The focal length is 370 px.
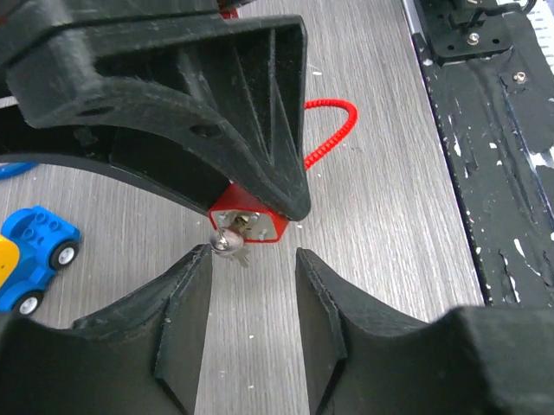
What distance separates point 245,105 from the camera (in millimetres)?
128

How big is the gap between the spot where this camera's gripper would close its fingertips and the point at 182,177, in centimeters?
4.4

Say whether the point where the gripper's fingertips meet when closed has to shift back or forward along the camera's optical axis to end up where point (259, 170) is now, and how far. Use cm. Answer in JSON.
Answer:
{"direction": "back", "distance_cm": 2.1}

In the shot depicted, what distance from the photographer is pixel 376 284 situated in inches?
11.41

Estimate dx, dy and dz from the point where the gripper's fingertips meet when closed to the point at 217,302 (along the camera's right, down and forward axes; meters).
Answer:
(-0.037, 0.056, 0.145)

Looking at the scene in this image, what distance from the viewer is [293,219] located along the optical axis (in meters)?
0.162

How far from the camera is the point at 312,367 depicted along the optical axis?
0.338 ft

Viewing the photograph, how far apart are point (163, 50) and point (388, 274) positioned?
0.252 m

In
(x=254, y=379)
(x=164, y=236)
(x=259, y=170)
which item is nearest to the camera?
(x=259, y=170)

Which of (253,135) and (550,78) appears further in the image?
(550,78)

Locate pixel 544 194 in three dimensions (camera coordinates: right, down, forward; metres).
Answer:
(0.210, -0.011, 0.302)

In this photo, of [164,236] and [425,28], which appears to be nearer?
[164,236]

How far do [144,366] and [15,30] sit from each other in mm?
61

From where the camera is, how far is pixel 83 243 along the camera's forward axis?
1.057 feet

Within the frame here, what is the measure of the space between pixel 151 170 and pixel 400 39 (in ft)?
1.075

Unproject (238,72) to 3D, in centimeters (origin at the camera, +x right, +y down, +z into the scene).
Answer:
(-1.3, -4.5, 12.4)

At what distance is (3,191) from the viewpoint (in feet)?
1.149

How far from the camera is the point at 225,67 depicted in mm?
119

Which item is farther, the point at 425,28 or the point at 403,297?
the point at 425,28

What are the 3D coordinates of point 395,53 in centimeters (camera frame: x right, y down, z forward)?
(11.6, -15.1, 37.1)

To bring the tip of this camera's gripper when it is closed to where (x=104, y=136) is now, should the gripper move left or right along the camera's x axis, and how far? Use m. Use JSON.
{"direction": "left", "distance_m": 0.050}

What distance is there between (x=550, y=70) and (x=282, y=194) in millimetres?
335

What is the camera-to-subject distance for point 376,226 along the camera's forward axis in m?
0.307

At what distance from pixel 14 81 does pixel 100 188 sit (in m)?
0.297

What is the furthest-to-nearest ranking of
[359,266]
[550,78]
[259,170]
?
[550,78] → [359,266] → [259,170]

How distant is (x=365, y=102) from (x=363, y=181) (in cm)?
8.2

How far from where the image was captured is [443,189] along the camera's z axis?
0.314m
